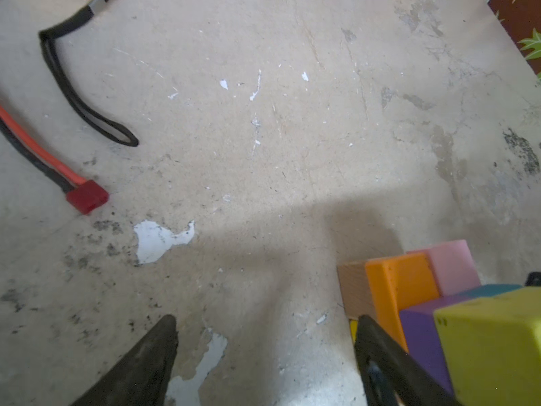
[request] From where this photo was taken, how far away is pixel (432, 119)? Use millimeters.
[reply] 230
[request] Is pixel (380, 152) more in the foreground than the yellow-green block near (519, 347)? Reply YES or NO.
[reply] NO
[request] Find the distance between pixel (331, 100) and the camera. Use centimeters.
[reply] 19.3
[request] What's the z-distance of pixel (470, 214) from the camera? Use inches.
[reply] 8.1
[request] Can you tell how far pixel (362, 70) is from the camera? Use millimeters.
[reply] 220
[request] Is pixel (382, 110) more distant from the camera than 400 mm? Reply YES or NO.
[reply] NO
